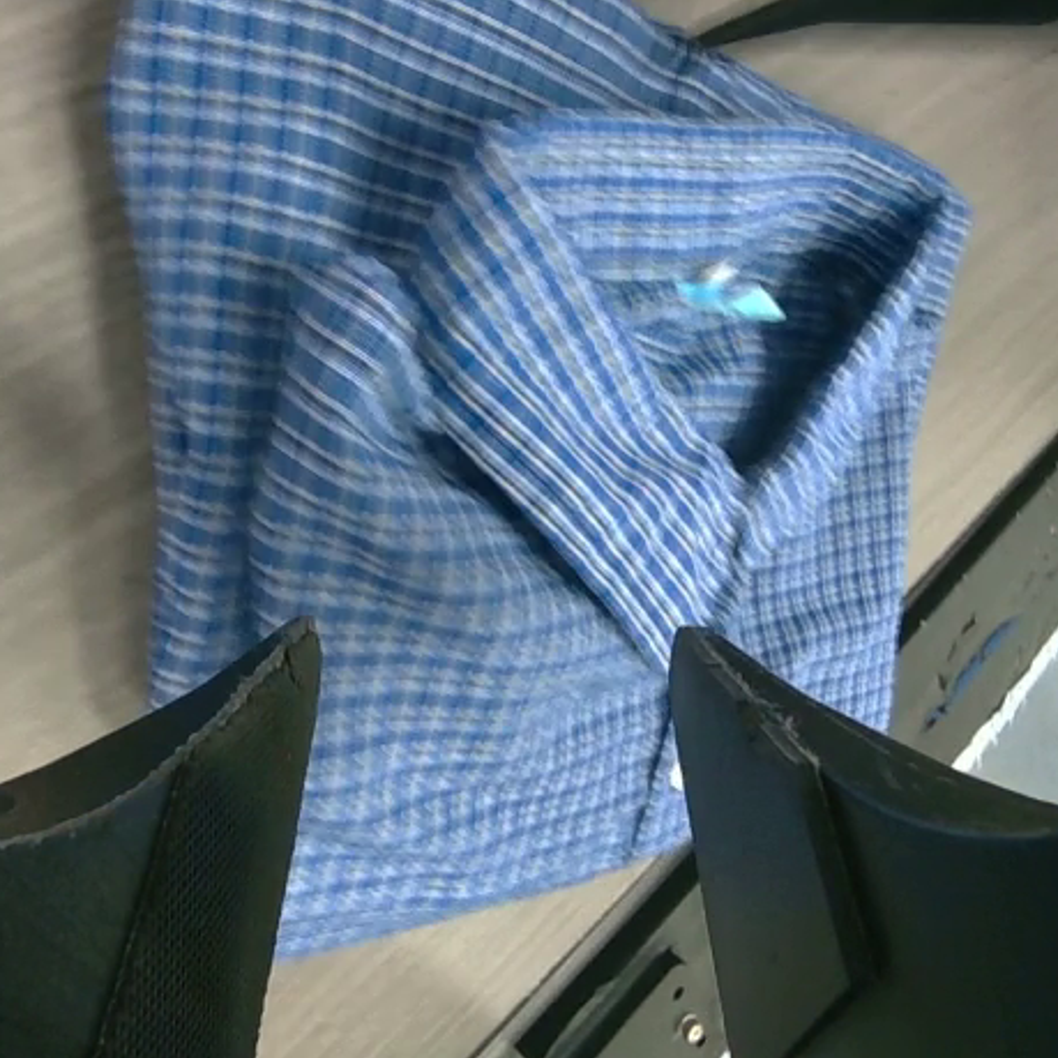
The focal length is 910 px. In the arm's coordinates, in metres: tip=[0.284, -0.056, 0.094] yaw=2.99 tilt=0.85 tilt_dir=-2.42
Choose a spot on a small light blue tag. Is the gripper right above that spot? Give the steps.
Small light blue tag: pixel (729, 293)
Spot straight below the gripper: (395, 584)
Gap right in the image ≈ 0.097 m
Gap up in the image ≈ 0.055 m
Image right, in the arm's axes = (cos(yaw), sin(yaw)) = (cos(2.99), sin(2.99)) = (-0.989, 0.151)
Image up, in the arm's axes = (-sin(yaw), cos(yaw)) = (-0.151, -0.989)
Move = gap right * image right + gap up * image up = 0.097 * (-0.989, 0.151) + 0.055 * (-0.151, -0.989) = (-0.104, -0.040) m
Goal = tip + move = (0.284, -0.056) + (-0.104, -0.040) = (0.180, -0.096) m
Length of the move = sqrt((-0.104)^2 + (-0.040)^2) = 0.111 m
Lined up (within 0.02 m)? 0.111 >= 0.02, so no
